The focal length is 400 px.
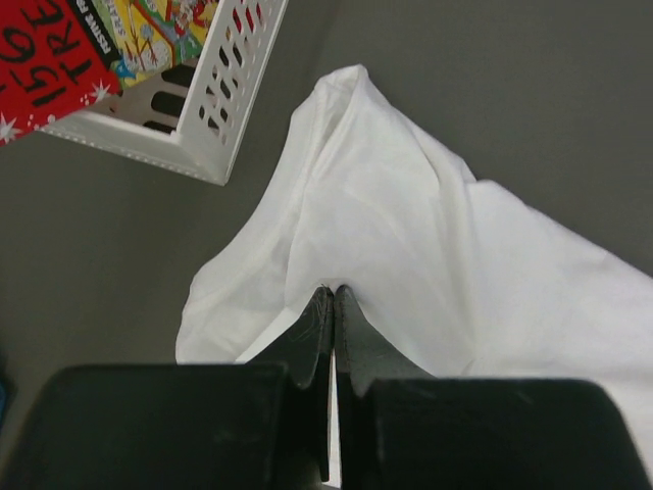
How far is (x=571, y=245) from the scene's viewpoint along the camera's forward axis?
0.271 metres

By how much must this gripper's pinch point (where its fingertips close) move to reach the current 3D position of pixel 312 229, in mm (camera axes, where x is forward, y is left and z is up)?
(126, 14, 30)

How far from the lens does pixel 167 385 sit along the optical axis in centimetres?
3.3

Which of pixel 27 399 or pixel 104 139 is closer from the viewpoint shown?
pixel 104 139

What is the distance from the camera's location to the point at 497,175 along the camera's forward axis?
0.284 metres

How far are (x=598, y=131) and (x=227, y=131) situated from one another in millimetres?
264

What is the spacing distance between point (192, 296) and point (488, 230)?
0.210 m

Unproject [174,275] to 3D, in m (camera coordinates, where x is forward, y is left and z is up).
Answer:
(0.283, 0.112, -0.021)

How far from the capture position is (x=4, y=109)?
168mm

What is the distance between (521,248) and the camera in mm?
272

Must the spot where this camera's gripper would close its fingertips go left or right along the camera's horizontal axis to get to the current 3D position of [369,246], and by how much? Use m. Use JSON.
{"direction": "right", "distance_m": 0.025}

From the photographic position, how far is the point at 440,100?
0.951 feet

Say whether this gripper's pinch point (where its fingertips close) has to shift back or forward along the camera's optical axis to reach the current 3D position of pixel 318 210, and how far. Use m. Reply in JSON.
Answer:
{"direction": "forward", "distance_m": 0.126}

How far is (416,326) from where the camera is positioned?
269 mm

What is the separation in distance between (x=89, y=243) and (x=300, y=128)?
17.4cm

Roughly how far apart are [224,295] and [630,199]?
29.5cm

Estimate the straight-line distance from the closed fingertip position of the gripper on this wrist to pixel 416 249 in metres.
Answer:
0.139

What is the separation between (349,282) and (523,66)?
0.204m

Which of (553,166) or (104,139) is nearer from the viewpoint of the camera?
(104,139)

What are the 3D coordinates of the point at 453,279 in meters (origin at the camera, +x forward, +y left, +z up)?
(0.275, -0.084, -0.023)

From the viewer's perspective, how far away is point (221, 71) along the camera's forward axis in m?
0.232

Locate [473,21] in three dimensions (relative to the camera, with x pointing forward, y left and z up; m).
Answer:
(0.295, -0.106, 0.167)

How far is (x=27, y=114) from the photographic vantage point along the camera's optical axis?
176 mm

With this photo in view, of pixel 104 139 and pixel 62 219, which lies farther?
pixel 62 219

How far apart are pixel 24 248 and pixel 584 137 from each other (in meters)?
0.414
